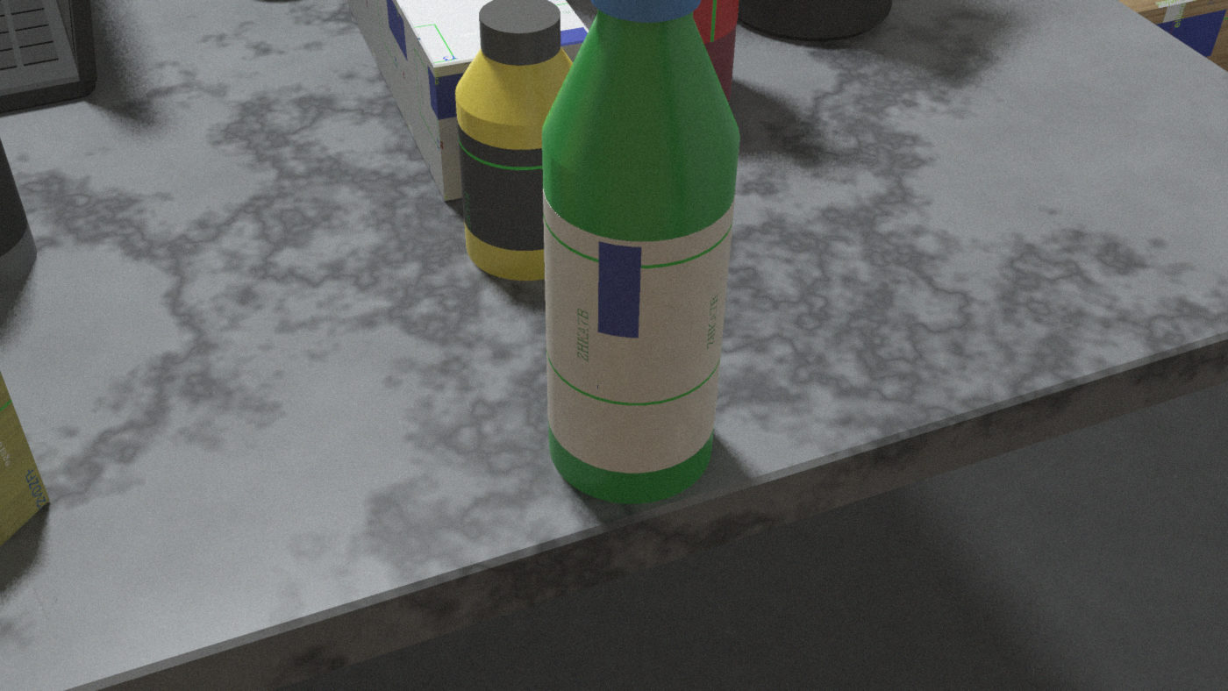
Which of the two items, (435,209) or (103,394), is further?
(435,209)

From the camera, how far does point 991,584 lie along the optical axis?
151.1 centimetres

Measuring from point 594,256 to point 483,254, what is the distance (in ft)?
0.529

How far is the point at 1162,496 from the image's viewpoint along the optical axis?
5.308 feet

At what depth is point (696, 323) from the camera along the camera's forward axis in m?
0.403

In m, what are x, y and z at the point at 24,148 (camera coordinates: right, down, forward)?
(-0.268, -0.090, 0.606)

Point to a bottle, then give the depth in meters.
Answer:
[508,134], 0.493 meters

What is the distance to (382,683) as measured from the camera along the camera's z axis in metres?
1.397

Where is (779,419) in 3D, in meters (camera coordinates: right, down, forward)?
(0.059, 0.027, 0.479)

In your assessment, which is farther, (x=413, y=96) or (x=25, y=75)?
(x=25, y=75)

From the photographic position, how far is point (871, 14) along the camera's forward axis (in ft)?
2.271

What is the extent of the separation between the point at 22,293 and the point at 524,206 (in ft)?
0.664

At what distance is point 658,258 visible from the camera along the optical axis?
38.0 cm

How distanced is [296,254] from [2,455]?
162 millimetres

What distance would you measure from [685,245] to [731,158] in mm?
28

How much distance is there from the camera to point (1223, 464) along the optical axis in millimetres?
1661

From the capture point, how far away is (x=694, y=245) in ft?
1.254

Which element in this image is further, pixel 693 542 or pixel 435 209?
pixel 435 209
